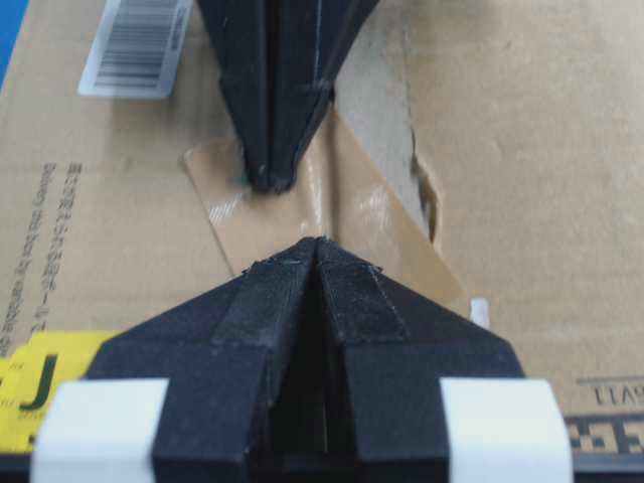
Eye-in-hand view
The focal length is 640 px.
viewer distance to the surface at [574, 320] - 5.9 inches
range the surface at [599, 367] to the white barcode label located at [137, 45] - 6.2 inches
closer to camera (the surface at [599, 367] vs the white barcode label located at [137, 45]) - the surface at [599, 367]
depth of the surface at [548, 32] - 7.4 inches
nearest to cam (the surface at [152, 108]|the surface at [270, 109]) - the surface at [270, 109]
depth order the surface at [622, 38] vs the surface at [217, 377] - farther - the surface at [622, 38]
